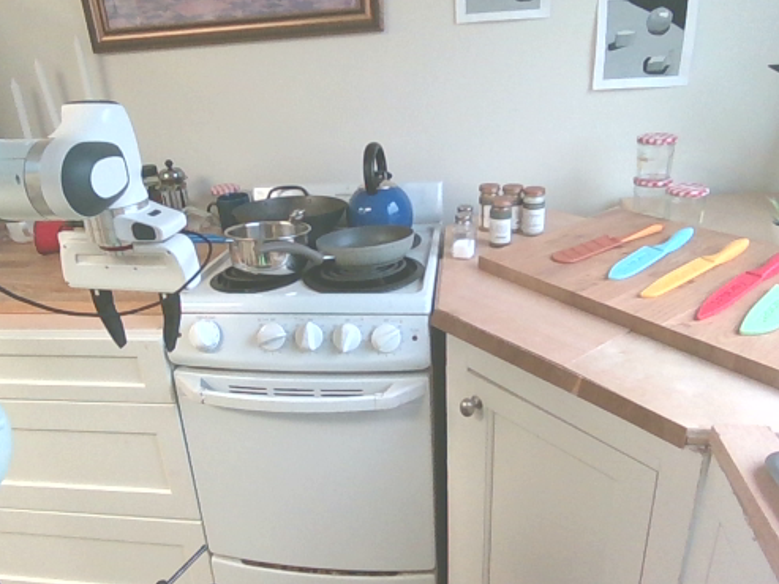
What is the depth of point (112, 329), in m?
0.907
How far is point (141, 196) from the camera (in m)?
0.812
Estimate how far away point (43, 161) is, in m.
0.682
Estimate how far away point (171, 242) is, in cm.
81.1
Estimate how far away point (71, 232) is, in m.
0.866
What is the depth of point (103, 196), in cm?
71.6
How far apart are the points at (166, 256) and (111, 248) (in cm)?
7.7
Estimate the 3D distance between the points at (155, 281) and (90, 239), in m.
0.098
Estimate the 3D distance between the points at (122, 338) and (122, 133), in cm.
31.0
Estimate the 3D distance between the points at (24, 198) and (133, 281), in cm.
19.3
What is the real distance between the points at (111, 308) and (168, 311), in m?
0.095
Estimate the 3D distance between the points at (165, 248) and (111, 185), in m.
0.110
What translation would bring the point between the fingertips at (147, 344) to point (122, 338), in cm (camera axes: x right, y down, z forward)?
-3.9, -0.9, 0.6
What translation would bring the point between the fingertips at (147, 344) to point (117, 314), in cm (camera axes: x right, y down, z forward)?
-4.1, -4.4, -0.7
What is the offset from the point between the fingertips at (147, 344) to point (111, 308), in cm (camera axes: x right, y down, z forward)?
-4.5, -5.4, -2.1
